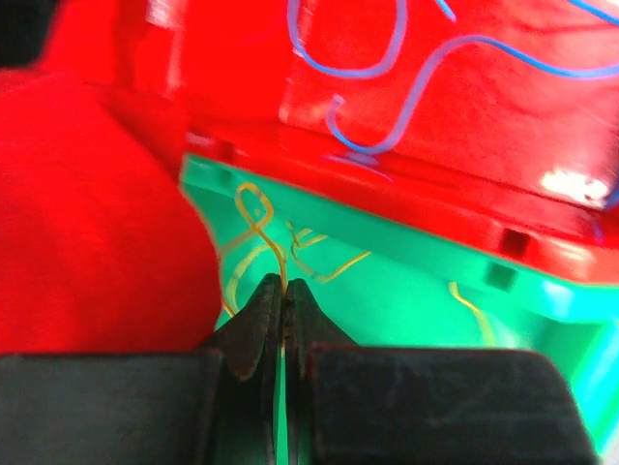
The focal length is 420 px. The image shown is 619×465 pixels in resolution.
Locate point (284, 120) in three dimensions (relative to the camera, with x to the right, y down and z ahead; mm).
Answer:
(-12, -54, 203)

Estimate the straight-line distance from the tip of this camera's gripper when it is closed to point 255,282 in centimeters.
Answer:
8.6

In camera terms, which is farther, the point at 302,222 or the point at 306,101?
the point at 306,101

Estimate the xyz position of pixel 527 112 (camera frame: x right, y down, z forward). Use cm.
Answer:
(8.3, -4.6, 16.3)

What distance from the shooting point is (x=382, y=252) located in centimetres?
12.2

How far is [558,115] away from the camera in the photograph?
0.523ft

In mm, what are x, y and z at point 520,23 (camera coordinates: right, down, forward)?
(78, -77, 158)

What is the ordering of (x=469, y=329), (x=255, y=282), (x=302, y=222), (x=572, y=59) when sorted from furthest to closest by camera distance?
(x=255, y=282) > (x=469, y=329) > (x=572, y=59) > (x=302, y=222)

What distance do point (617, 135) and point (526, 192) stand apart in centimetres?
3.4

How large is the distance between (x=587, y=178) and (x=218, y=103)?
14.4 centimetres

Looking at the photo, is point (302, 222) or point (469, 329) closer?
point (302, 222)

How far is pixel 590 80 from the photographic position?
0.15 meters

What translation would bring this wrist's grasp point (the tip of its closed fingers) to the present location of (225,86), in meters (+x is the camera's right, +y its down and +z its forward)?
(-0.024, -0.078, 0.021)

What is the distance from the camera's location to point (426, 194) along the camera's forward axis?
0.12 metres

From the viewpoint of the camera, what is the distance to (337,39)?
186 mm

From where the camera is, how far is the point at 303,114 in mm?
199

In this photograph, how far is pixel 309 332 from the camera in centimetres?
9.3

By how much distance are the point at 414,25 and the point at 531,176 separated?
0.08 meters

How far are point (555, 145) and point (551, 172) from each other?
0.01m

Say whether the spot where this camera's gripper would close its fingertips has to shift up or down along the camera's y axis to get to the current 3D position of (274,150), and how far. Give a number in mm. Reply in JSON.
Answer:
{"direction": "up", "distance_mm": 45}

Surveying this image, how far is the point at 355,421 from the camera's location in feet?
0.10

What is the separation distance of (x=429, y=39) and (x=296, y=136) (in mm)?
66

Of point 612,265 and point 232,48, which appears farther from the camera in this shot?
point 232,48

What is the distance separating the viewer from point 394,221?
0.12 m

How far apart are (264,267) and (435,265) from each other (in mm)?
127

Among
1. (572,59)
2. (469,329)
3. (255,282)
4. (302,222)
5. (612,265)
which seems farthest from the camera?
(255,282)

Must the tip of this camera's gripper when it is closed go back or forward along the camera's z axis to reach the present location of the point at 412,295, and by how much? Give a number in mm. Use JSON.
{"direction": "forward", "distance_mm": 51}
